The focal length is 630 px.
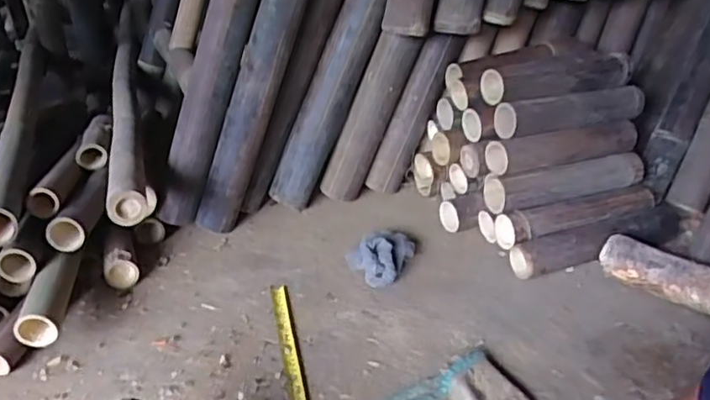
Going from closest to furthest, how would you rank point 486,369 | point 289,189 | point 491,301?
point 486,369 < point 491,301 < point 289,189

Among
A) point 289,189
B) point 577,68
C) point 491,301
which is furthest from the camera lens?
point 289,189

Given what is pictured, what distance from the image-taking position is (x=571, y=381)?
2.643 feet

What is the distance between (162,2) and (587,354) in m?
1.214

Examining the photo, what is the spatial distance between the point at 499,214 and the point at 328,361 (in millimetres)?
350

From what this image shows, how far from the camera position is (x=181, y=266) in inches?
40.49

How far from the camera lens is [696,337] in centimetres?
84.2

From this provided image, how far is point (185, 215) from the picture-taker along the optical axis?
42.93 inches

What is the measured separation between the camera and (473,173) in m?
1.044

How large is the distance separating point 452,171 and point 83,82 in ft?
3.656

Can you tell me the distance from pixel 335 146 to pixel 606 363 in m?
0.563

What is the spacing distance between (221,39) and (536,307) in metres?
0.619

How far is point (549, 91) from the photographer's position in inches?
39.69

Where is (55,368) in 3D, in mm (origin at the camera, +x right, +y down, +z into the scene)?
(-410, 231, 847)

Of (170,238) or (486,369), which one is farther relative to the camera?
(170,238)

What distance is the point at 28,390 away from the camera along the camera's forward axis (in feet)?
2.678

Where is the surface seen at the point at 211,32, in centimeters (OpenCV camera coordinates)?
(-23.6, -27.6, 101.3)

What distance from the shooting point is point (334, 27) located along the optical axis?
3.323 ft

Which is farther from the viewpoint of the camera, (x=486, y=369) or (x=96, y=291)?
(x=96, y=291)

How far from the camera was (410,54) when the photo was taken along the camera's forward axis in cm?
104.2

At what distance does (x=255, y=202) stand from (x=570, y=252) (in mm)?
549

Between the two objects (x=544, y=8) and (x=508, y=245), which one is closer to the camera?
(x=508, y=245)

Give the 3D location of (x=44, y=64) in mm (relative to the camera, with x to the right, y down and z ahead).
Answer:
(-807, -353, 1580)
